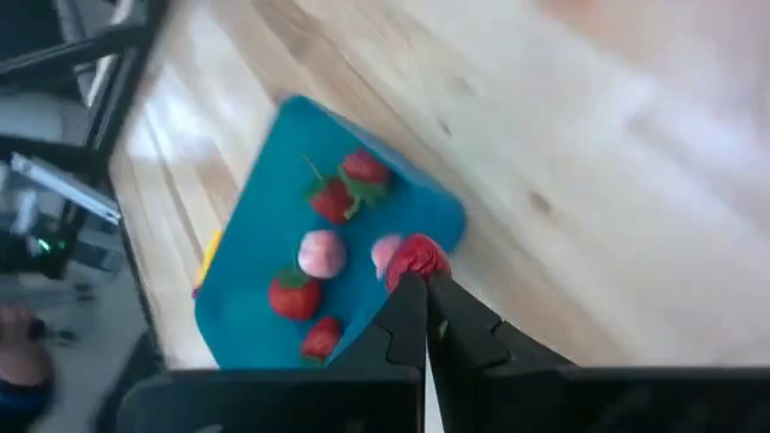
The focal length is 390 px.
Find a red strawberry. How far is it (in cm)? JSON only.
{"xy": [295, 289], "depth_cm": 27.5}
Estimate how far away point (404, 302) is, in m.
0.083
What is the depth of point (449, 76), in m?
0.242
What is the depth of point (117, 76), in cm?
55.3
